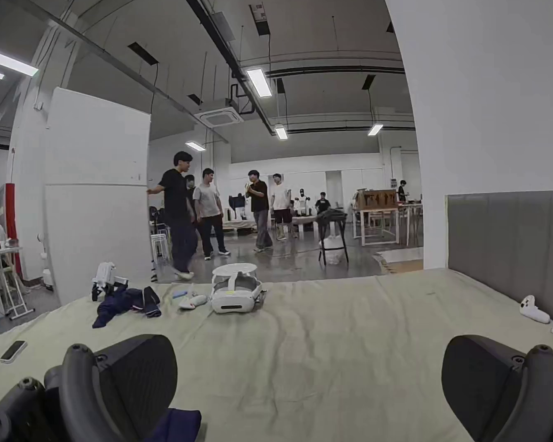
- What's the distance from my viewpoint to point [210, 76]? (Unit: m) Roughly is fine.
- Its depth is about 6.06 metres.
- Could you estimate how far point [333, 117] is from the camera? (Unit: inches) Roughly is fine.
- Somewhere near 297 inches.
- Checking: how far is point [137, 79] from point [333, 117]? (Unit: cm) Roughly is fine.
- Roughly 619 centimetres in a straight line.
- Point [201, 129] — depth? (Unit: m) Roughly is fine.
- 8.06 metres.
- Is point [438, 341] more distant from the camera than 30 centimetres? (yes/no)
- Yes.
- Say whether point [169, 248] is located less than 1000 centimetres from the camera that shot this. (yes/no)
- Yes.
